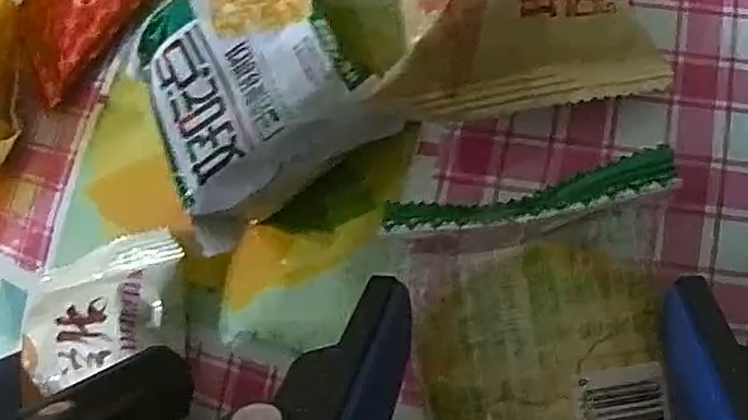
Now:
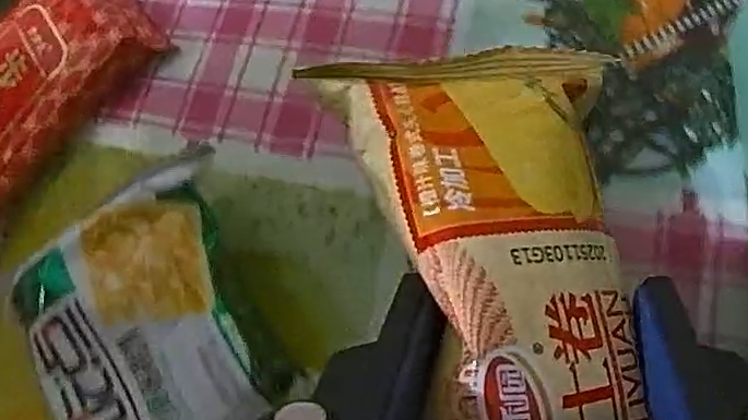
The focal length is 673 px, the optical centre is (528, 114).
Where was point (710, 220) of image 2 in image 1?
out of view
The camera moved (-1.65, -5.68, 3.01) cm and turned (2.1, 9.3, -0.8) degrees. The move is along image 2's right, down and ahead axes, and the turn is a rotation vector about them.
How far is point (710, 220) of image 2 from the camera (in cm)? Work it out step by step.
Match in image 1: out of view, so can't triangulate
Depth ≈ 15.0 cm
